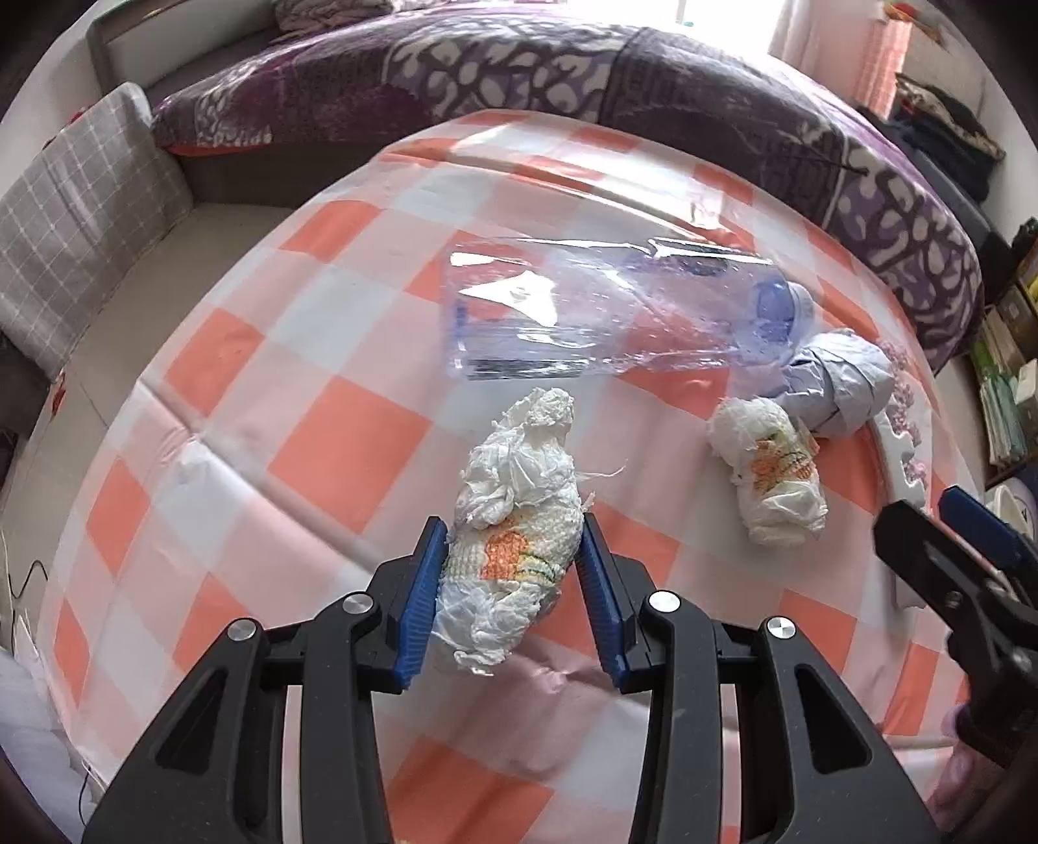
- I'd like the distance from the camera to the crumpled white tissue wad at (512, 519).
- Roughly 107 millimeters.
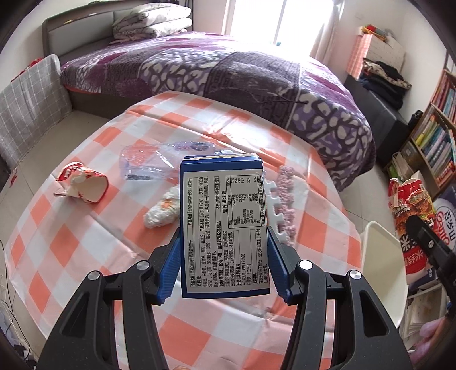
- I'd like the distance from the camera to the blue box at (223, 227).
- Roughly 107 millimeters.
